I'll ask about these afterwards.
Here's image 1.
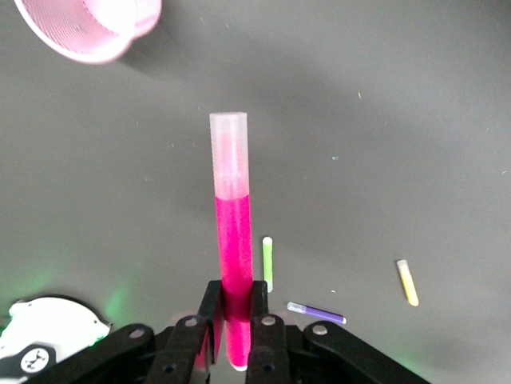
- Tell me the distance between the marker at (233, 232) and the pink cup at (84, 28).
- 11.3 inches
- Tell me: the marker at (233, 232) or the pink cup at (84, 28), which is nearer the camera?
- the marker
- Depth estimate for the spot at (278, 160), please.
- 16.7 inches
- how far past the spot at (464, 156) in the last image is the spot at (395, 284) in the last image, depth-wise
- 6.3 inches
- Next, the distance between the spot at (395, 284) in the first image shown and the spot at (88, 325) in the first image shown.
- 23.9 inches
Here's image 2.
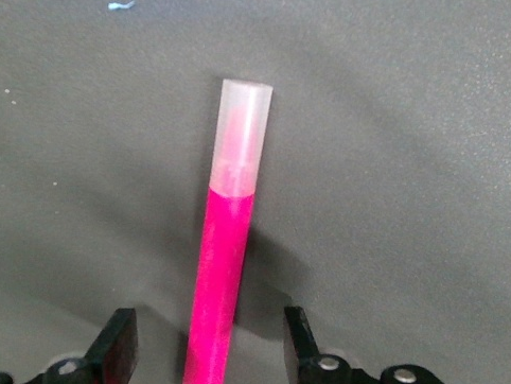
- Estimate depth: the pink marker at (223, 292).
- 5.7 inches
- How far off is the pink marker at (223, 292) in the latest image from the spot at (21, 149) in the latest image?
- 3.4 inches
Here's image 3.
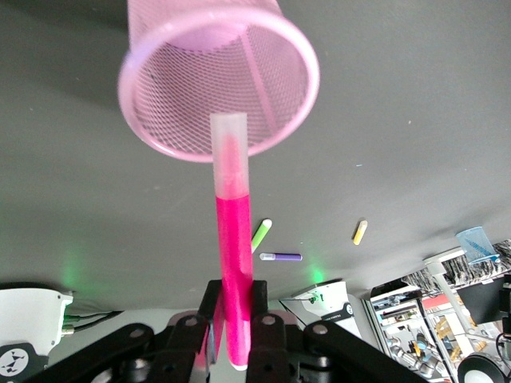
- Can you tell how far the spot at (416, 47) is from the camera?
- 10.3 inches
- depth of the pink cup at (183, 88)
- 7.6 inches
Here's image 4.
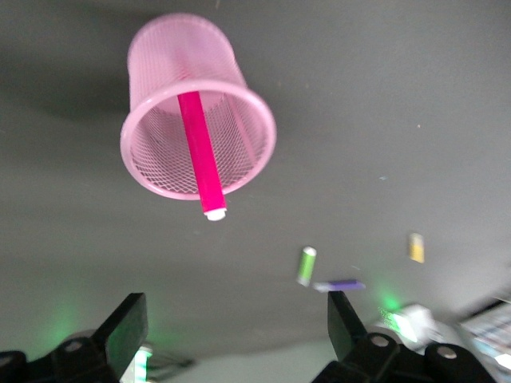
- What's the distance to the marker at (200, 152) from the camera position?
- 7.6 inches
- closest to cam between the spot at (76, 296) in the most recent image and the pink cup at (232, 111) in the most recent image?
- the pink cup at (232, 111) in the most recent image
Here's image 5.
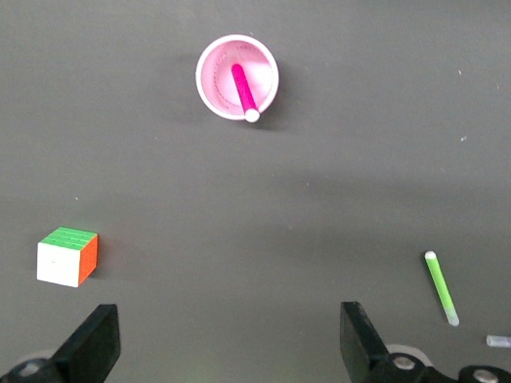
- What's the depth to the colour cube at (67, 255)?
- 21.2 inches
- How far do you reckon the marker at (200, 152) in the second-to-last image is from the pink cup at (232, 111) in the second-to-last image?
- 2.4 inches
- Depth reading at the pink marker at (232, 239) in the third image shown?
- 5.2 inches
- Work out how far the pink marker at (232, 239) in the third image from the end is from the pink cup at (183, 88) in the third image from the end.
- 4.4 inches
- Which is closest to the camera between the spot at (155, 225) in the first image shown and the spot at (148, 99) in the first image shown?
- the spot at (148, 99) in the first image shown
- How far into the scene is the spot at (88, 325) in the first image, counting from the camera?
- 24.2 inches
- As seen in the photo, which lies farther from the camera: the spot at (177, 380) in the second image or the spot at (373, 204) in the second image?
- the spot at (177, 380) in the second image
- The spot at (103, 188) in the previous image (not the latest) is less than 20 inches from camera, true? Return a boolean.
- true
